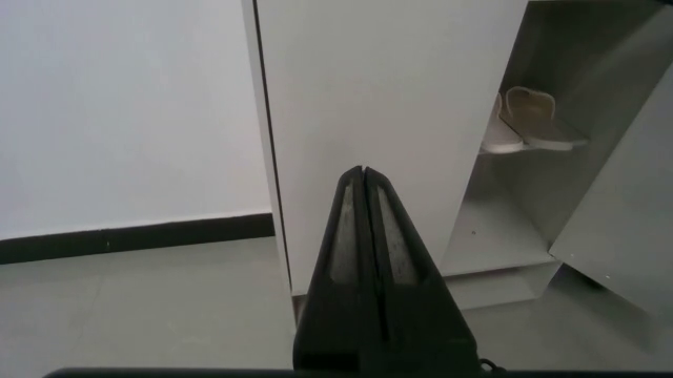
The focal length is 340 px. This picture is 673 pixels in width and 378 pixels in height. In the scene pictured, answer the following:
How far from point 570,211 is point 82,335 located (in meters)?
0.890

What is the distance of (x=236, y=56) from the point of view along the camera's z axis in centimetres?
53.9

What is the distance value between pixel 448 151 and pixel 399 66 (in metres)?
0.122

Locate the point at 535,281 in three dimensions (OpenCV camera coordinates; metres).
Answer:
(0.396, 0.175, 0.671)

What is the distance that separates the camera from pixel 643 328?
65.0 cm

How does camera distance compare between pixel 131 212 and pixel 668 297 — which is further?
pixel 131 212

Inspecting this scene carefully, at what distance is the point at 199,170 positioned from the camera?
660mm

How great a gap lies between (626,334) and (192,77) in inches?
35.70

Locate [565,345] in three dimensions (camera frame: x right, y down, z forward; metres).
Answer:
(0.422, 0.281, 0.623)

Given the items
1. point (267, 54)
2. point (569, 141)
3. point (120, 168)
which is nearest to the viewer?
point (267, 54)

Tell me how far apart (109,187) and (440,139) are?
617mm

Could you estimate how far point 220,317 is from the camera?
0.647 metres

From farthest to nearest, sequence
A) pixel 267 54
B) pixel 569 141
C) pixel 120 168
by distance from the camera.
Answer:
pixel 120 168 → pixel 569 141 → pixel 267 54

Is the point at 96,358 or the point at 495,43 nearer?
the point at 495,43

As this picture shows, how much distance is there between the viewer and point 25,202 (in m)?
0.644

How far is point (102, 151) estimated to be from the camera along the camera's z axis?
23.82 inches

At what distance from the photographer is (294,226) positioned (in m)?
0.409

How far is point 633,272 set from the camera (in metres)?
0.510

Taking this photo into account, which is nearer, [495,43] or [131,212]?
[495,43]

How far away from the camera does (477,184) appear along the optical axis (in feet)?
2.372

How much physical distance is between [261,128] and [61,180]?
53.8 cm

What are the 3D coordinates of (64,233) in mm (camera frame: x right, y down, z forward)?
(-554, 83, 694)

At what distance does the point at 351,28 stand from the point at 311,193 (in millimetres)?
175
